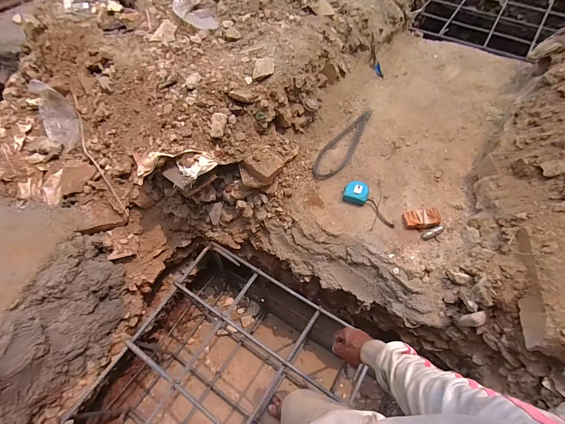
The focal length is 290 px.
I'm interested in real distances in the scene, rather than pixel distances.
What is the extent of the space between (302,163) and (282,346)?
0.90 metres

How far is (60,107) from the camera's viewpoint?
3.663 feet

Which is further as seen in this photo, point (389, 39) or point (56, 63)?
point (389, 39)

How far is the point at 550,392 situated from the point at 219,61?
1.33 meters

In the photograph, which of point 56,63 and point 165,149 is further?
point 56,63

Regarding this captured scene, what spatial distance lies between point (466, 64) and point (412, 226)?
42.68 inches

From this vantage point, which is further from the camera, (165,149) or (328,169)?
(328,169)

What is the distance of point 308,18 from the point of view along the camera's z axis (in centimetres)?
122.1

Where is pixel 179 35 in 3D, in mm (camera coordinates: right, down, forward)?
(-382, -652, 1084)

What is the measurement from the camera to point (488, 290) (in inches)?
30.41

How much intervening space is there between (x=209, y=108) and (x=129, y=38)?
45.8 centimetres

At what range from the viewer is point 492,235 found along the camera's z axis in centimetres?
84.3

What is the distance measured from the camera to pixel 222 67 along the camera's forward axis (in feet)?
3.25

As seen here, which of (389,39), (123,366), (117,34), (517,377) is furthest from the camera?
(389,39)

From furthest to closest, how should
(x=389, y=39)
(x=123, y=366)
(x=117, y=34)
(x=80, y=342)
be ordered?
(x=389, y=39) → (x=123, y=366) → (x=117, y=34) → (x=80, y=342)

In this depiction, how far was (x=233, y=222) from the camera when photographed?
1.11 meters

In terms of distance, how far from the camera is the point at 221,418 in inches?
48.41

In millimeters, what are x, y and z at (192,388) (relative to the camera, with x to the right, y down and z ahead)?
(-399, 784, 1300)

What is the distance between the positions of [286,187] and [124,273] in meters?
0.64

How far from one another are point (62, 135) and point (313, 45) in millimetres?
987

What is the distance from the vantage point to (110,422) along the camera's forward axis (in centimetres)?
116.9

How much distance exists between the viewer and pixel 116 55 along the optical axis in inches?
40.49

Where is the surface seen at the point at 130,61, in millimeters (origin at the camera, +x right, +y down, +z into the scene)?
(-528, -526, 1020)
